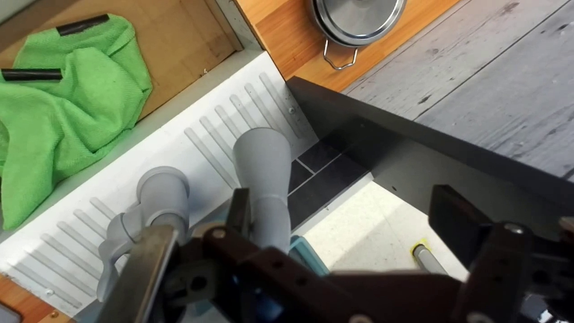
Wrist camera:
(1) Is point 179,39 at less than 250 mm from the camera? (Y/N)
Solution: N
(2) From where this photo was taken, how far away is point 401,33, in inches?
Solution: approximately 14.1 in
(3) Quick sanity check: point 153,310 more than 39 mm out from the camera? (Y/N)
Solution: Y
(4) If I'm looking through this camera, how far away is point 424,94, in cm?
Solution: approximately 27.7 cm
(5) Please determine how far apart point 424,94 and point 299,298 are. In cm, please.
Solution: approximately 24.5 cm
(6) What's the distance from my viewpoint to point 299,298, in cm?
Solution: approximately 7.7 cm
